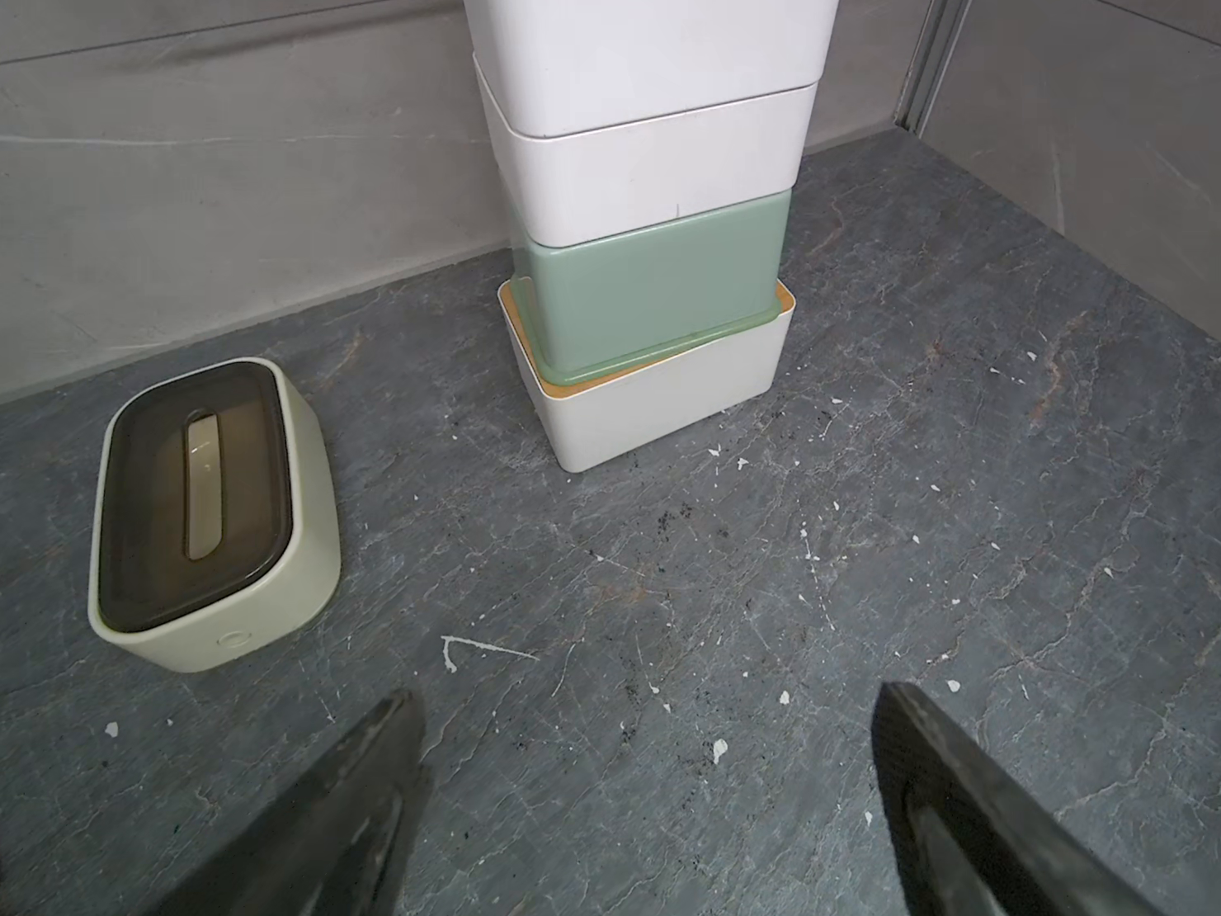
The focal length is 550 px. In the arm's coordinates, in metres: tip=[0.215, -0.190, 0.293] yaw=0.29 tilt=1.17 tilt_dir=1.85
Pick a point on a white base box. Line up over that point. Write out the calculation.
White base box: pixel (659, 403)
Going straight down, the gripper lands at: (652, 857)
Offset right in the picture: about 0.007 m
Offset up in the picture: about 0.265 m
Picture right, in the arm's axes = (cos(yaw), sin(yaw)) = (cos(0.29), sin(0.29)) = (0.958, 0.286)
Picture up, in the arm's axes = (-sin(yaw), cos(yaw)) = (-0.286, 0.958)
Move = offset right * picture right + offset up * picture up = 0.007 * (0.958, 0.286) + 0.265 * (-0.286, 0.958) = (-0.069, 0.256) m
Target = tip + move = (0.215, -0.190) + (-0.069, 0.256) = (0.146, 0.066) m
Length of the move = sqrt((-0.069)^2 + 0.256^2) = 0.265 m
Lined up before moving (within 0.02 m)? 0.265 >= 0.02, so no
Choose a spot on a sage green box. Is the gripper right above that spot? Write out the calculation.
Sage green box: pixel (651, 283)
Going straight down, the gripper lands at: (652, 857)
Offset right in the picture: about 0.001 m
Offset up in the picture: about 0.268 m
Picture right, in the arm's axes = (cos(yaw), sin(yaw)) = (cos(0.29), sin(0.29)) = (0.958, 0.286)
Picture up, in the arm's axes = (-sin(yaw), cos(yaw)) = (-0.286, 0.958)
Move = offset right * picture right + offset up * picture up = 0.001 * (0.958, 0.286) + 0.268 * (-0.286, 0.958) = (-0.076, 0.257) m
Target = tip + move = (0.215, -0.190) + (-0.076, 0.257) = (0.139, 0.067) m
Length of the move = sqrt((-0.076)^2 + 0.257^2) = 0.268 m
Lined up (within 0.02 m)? 0.268 >= 0.02, so no
